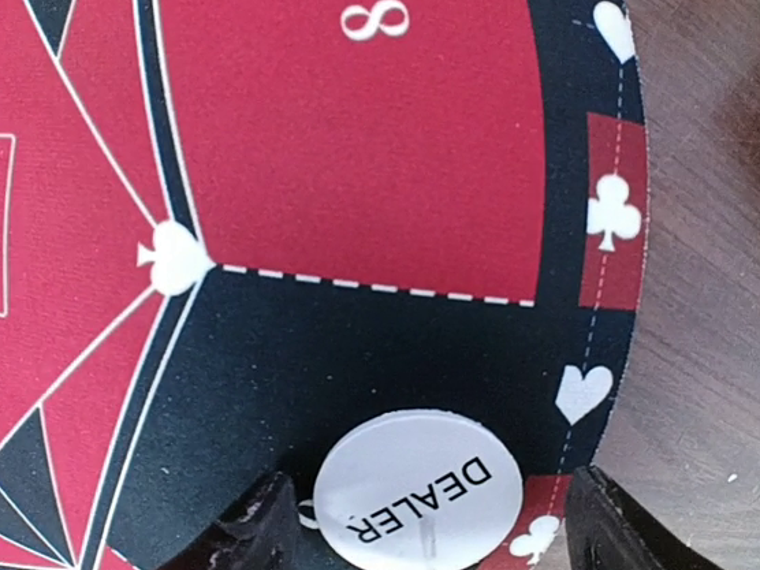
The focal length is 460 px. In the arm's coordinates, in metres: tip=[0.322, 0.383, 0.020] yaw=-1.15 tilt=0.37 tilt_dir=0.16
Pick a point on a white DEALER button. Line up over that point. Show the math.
White DEALER button: at (420, 496)
Going straight down, the gripper lands at: (431, 493)
Offset right in the image ≈ -0.003 m
Offset up in the image ≈ -0.001 m
Image right, in the arm's axes = (cos(yaw), sin(yaw)) = (cos(-1.15), sin(-1.15)) = (0.408, -0.913)
Image up, in the arm's axes = (-sin(yaw), cos(yaw)) = (0.913, 0.408)
Move = offset right × image right + offset up × image up = -0.003 × (0.408, -0.913) + (-0.001) × (0.913, 0.408) = (-0.002, 0.002) m
Target = tip + move = (0.322, 0.383) + (-0.002, 0.002) = (0.320, 0.385) m
Length of the move = √((-0.002)² + 0.002²) = 0.003 m
Lined up before the move (within 0.02 m)? 0.003 < 0.02, so yes
